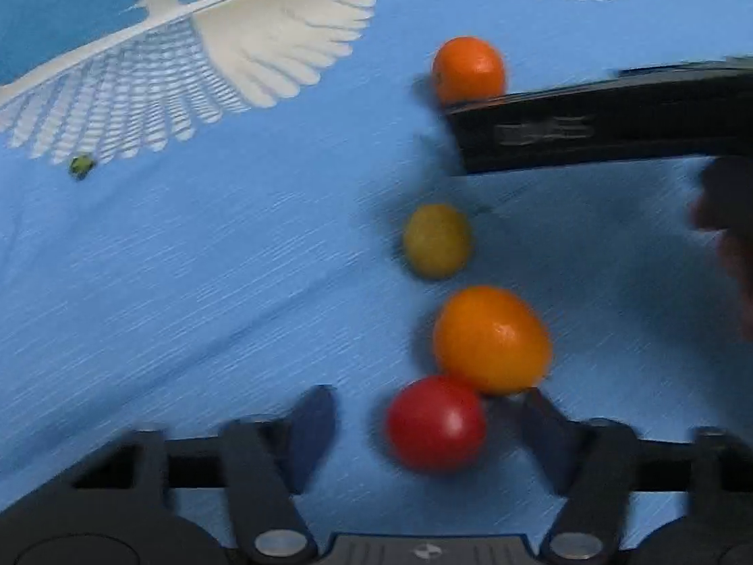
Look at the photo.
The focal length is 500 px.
Find the true width of the yellow-green fruit at pixel (x=436, y=234). Answer in a sentence.
=> The true width of the yellow-green fruit at pixel (x=436, y=234) is 2.5 cm.
Depth estimate for the yellow-green fruit at pixel (x=436, y=234), please. Answer in a sentence.
=> From the viewpoint of this photo, the yellow-green fruit at pixel (x=436, y=234) is 17.6 cm away.
